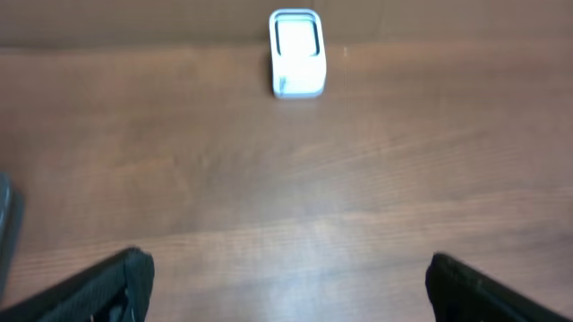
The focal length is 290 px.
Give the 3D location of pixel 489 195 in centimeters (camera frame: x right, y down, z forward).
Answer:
(31.7, 5.3, 45.4)

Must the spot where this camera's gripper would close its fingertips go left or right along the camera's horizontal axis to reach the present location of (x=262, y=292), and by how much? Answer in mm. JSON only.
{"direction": "left", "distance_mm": 30}

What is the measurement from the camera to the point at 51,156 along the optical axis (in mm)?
428

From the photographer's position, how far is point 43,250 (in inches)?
14.42

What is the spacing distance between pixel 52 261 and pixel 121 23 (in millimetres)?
417

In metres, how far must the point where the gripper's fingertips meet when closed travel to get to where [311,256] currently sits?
0.309

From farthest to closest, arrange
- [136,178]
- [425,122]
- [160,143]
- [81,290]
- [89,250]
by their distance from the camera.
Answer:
[425,122], [160,143], [136,178], [89,250], [81,290]

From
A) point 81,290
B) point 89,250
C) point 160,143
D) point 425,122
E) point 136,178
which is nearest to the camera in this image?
point 81,290

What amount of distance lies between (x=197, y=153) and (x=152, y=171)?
69 millimetres

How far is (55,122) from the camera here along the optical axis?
0.457 meters

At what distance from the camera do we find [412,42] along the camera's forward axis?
0.617m

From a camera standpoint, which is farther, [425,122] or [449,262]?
[425,122]

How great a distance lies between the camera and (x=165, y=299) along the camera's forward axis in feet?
1.151

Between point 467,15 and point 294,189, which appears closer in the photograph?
point 294,189

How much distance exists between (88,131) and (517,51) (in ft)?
2.821

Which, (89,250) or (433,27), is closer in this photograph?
(89,250)

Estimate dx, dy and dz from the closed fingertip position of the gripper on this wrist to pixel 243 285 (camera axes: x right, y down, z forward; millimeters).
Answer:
(-54, 123, 270)

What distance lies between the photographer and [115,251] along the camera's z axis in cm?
37.2

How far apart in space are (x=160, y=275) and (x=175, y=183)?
0.126m

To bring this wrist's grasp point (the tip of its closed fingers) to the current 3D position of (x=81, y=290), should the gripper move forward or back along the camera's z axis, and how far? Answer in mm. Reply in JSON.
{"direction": "back", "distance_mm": 29}

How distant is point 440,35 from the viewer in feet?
2.081

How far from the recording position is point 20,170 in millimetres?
415

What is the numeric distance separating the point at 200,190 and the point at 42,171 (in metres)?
0.230

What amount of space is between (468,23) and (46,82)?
832 millimetres

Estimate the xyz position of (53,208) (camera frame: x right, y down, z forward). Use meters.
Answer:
(-0.320, 0.064, 0.392)

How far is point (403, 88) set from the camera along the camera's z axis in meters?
0.550

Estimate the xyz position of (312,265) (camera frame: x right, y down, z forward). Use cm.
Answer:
(3.2, 13.7, 38.4)
